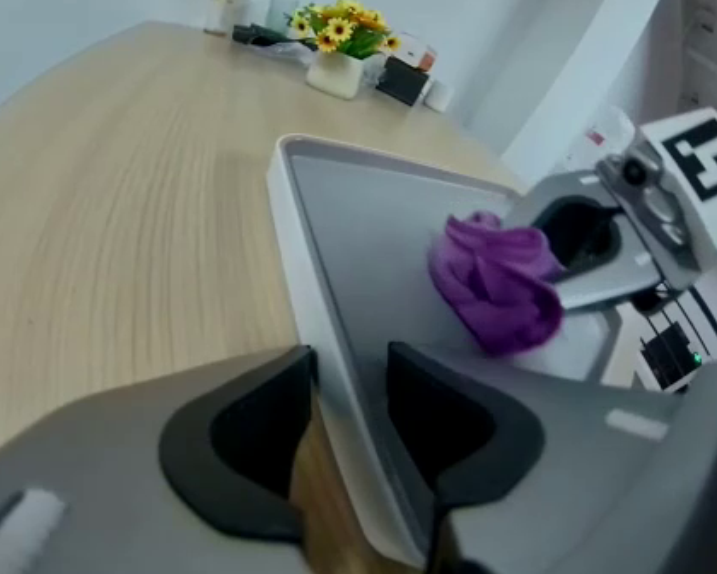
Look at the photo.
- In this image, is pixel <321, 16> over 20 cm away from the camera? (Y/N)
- Y.
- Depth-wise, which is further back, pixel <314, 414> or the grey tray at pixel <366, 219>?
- The grey tray at pixel <366, 219>.
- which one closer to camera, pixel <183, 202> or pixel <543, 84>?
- Pixel <183, 202>.
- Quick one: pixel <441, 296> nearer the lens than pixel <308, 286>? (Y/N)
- N.
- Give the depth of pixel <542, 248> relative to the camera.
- About 12.9 cm.
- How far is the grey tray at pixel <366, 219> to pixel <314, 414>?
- About 12.8 cm.
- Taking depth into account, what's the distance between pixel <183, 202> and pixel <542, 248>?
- About 21.6 cm.
